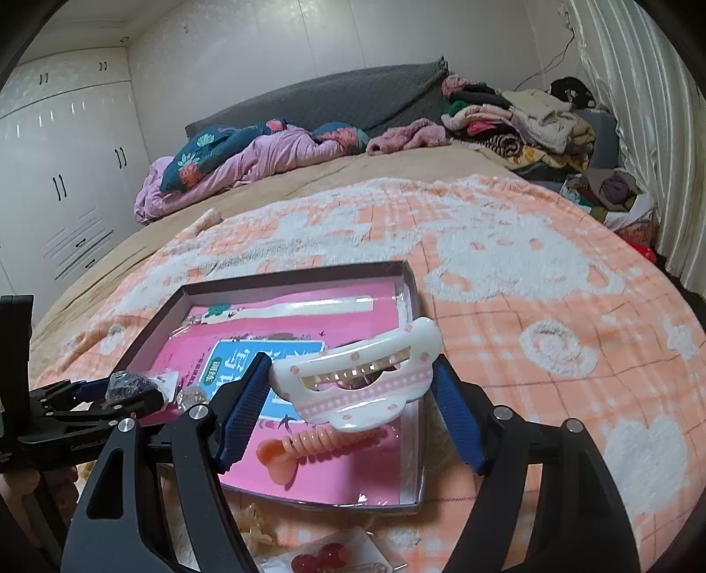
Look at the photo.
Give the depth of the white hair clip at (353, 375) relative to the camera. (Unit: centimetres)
approx. 10.6 centimetres
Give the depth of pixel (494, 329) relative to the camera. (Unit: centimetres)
approx. 21.0 centimetres
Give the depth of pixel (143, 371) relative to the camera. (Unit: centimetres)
approx. 23.6 centimetres
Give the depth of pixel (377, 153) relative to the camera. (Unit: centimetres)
approx. 118.1 centimetres
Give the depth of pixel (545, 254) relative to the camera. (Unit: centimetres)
approx. 28.4 centimetres
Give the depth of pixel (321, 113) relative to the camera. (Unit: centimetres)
approx. 163.6 centimetres
